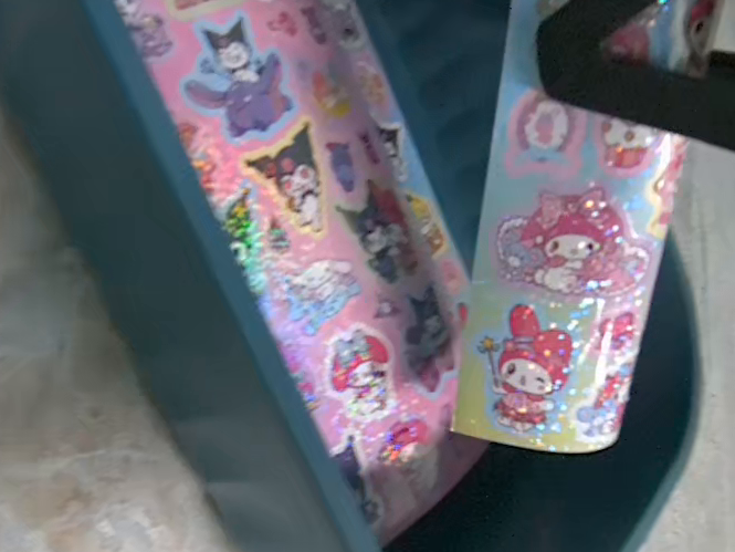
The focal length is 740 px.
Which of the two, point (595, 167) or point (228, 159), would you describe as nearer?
point (595, 167)

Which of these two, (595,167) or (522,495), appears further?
(522,495)

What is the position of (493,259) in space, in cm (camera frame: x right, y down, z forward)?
(3.1, -0.3, 19.7)

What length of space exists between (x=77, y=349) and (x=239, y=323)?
0.063 m

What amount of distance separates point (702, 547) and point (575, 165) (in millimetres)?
260

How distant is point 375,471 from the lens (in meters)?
0.213

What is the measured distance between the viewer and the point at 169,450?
7.09 inches

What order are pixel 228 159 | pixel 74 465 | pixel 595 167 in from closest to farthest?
pixel 74 465
pixel 595 167
pixel 228 159

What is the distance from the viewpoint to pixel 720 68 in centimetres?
18.2

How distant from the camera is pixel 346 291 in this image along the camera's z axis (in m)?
0.221

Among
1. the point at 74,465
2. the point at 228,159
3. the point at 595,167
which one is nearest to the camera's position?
the point at 74,465

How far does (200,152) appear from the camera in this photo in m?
0.204

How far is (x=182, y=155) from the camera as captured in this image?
4.99 inches

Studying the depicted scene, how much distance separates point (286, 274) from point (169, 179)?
0.285 ft

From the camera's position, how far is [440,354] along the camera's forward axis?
24.3 cm

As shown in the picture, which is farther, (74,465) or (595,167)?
(595,167)

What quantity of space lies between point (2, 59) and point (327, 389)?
110 mm

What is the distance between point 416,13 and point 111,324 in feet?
0.497

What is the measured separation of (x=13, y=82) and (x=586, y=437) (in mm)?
159

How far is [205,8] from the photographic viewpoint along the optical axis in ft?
0.697

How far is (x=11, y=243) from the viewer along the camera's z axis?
16.6 centimetres

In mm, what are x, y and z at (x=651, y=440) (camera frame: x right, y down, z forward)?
(86, 48, 230)

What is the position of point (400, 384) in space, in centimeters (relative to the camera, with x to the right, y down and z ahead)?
(0.9, 3.2, 22.5)
